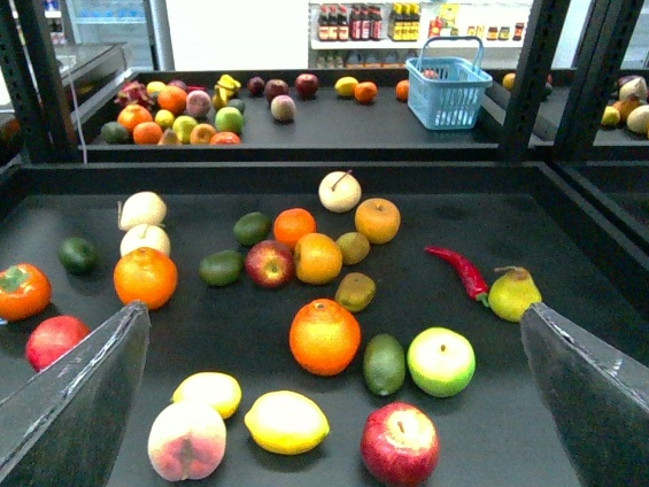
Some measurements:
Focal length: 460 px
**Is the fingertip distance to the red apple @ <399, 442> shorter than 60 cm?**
Yes

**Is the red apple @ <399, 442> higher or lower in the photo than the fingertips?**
Lower

